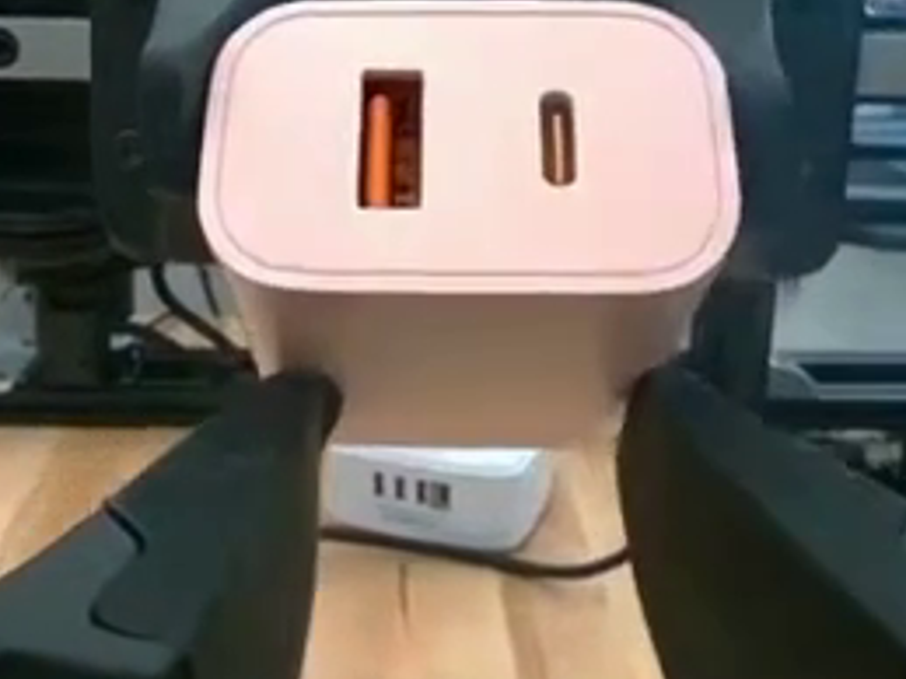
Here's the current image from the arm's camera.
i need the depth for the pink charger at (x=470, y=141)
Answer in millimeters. 96 mm
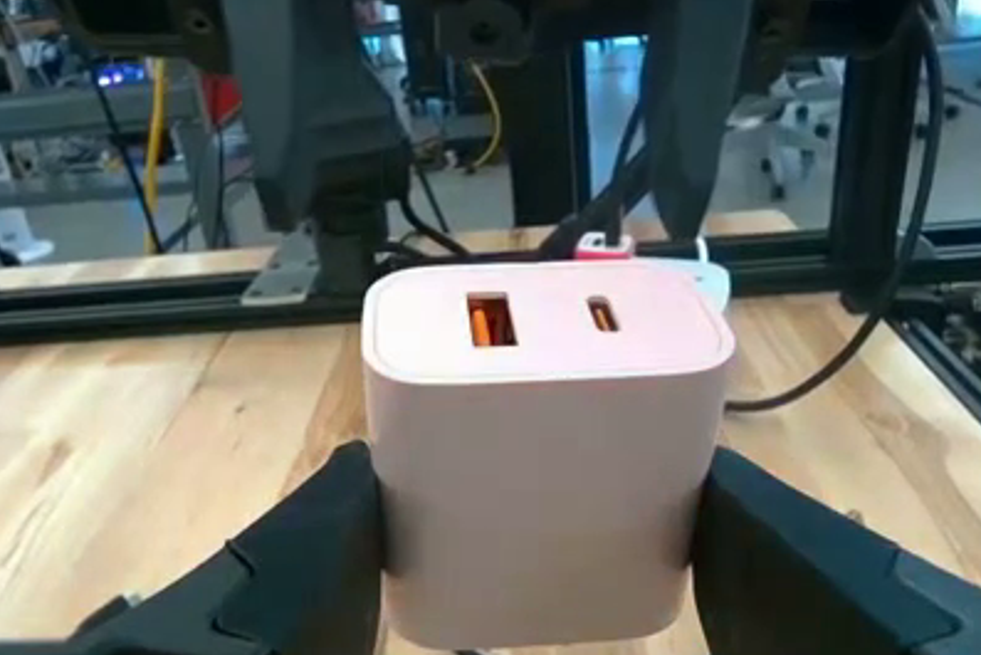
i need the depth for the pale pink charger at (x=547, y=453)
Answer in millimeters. 92 mm
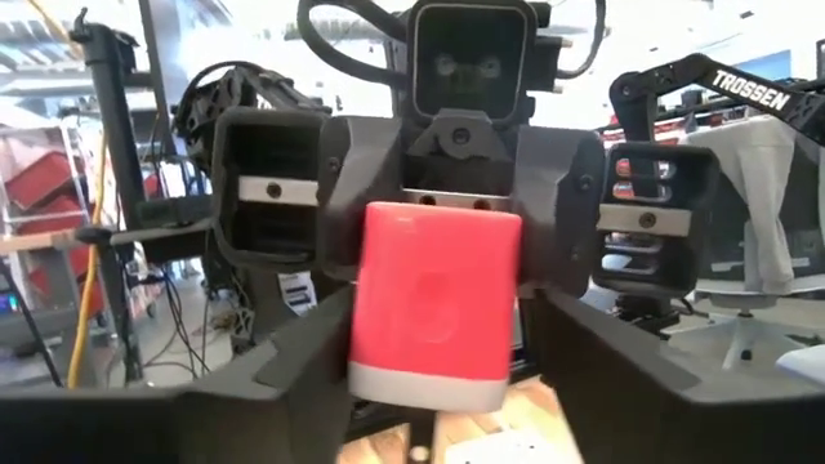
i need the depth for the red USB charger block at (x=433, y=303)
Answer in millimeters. 86 mm
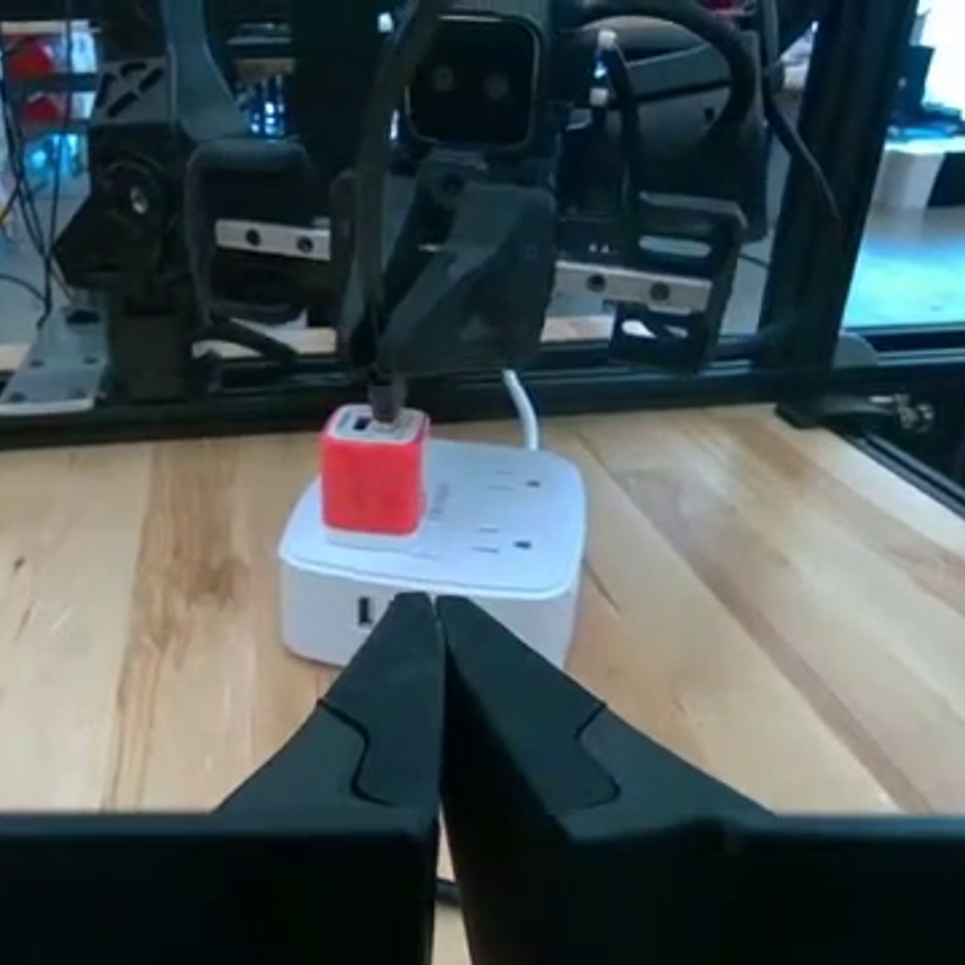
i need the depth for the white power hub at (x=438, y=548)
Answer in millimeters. 275 mm
